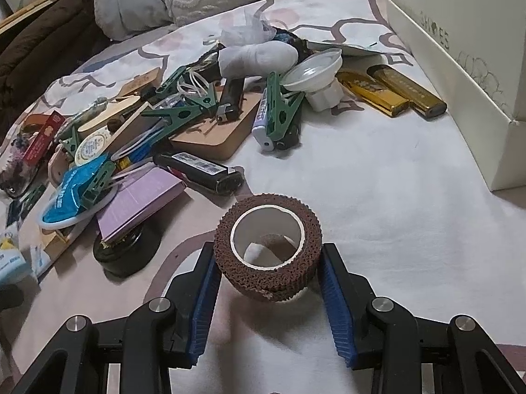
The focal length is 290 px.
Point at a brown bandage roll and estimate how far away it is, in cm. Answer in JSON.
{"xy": [256, 217], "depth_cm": 11.9}
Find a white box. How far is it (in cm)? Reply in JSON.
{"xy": [514, 150], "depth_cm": 10.7}
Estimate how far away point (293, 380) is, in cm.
9.2
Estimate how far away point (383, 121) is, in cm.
18.9
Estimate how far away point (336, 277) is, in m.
0.093
